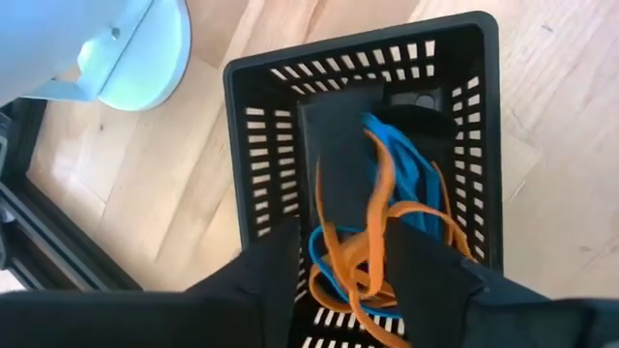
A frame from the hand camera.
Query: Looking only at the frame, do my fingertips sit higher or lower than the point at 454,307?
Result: higher
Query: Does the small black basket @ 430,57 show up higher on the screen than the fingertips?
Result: yes
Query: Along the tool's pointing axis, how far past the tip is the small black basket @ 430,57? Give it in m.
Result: about 0.048 m
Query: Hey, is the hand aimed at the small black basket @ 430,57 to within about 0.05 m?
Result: no
